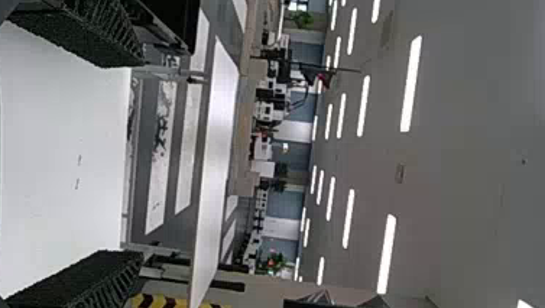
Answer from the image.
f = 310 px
[request] Quick one: depth of the point at 450,117, in feet? Digits only.
[reply] 10.6
[request] Please tell me the depth of the point at 129,149 as seen from the camera. (in feet) Digits only.
[reply] 6.9
[request] Give the 3D distance separating the point at 197,5 and the point at 450,117. (in feet) Digits only.
[reply] 11.1
[request] Farther one, the point at 328,232 or the point at 45,142?
[reply] point at 328,232
[request] How far from the camera would you say the point at 197,5 is, in feet? Digits only.
[reply] 1.6
